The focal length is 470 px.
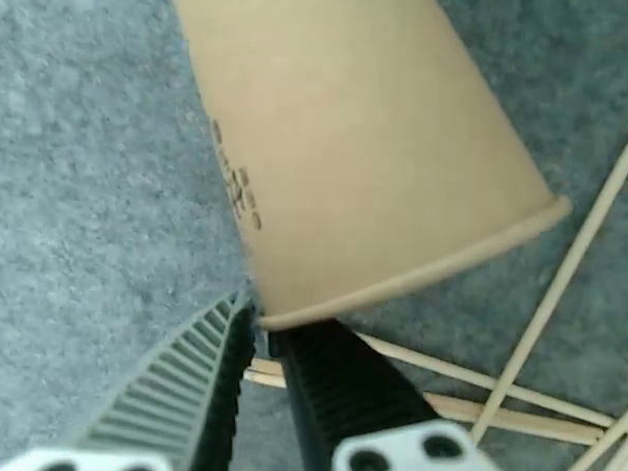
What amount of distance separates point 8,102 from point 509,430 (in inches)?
10.86

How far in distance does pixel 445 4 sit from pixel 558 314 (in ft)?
0.489

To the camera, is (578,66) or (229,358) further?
(578,66)

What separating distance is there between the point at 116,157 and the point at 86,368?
4.39 inches

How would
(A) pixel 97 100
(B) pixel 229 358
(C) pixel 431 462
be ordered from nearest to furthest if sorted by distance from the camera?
(C) pixel 431 462
(B) pixel 229 358
(A) pixel 97 100

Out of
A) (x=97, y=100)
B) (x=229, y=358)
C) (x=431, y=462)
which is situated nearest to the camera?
(x=431, y=462)

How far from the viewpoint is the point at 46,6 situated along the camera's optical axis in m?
0.173

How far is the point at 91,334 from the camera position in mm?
227

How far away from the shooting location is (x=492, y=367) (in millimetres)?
240

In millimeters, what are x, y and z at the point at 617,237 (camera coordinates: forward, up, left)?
(216, -1, -134)

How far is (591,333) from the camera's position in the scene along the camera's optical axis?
0.236m

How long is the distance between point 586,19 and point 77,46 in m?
0.195

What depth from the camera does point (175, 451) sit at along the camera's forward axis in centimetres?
7.9

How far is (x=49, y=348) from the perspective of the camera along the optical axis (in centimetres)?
22.9

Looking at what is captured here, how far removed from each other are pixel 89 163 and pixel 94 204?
0.018 metres

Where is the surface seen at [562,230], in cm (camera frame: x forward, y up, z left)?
(21.3, 0.2, -10.9)

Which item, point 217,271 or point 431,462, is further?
point 217,271

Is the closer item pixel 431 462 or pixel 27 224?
pixel 431 462

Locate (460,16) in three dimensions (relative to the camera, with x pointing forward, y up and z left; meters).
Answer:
(0.184, 0.083, -0.055)

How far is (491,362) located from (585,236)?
7.5cm

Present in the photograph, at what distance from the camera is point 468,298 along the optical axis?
0.739 ft

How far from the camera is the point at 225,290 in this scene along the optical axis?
0.221 meters

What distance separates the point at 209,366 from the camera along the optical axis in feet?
0.328
